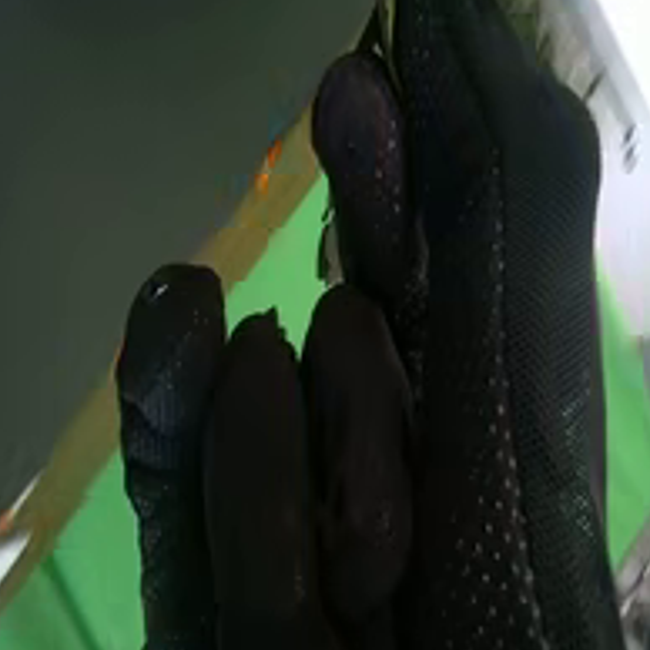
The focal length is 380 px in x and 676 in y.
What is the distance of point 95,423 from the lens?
0.340m

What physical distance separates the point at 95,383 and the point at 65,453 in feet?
0.187

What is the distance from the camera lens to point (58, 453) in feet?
1.025

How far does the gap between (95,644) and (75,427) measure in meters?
1.105

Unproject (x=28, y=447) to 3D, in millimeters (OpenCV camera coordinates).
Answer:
(-216, 50, 273)

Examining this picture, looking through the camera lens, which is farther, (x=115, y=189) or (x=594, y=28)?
(x=594, y=28)

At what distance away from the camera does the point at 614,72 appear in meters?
2.521

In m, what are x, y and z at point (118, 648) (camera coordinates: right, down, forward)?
(-0.642, 0.567, 1.164)

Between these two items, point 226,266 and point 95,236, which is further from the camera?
point 226,266

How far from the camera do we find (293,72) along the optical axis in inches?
11.21

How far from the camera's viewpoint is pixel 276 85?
0.277 m

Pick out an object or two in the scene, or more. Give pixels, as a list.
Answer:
- thin sprig (330, 249)

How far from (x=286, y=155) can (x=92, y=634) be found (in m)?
1.228

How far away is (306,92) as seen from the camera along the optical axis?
31.8cm

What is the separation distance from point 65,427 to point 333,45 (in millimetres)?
275

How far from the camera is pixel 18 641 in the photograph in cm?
112.0

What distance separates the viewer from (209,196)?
0.943 feet
